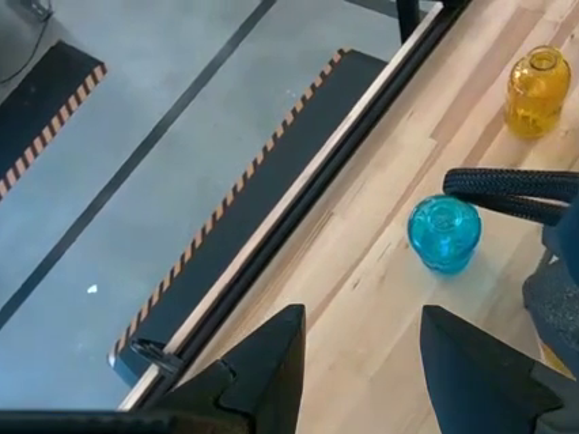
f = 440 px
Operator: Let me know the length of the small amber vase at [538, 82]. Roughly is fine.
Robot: Around 100 millimeters.
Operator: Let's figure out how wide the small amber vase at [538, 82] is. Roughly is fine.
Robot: Around 59 millimeters.
